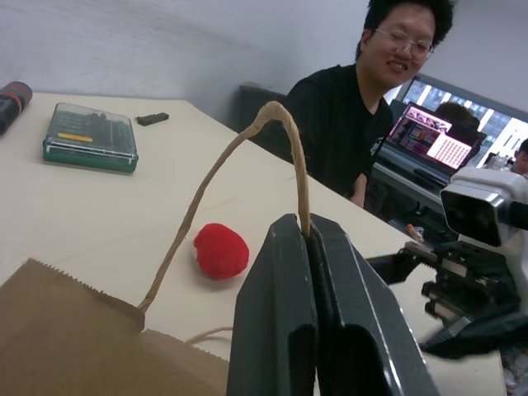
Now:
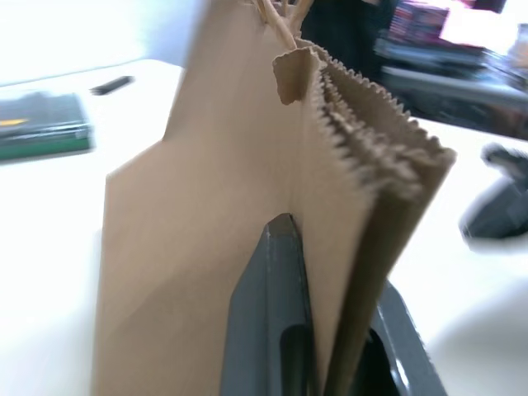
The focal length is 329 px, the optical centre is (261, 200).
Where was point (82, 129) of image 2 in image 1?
[134, 158]
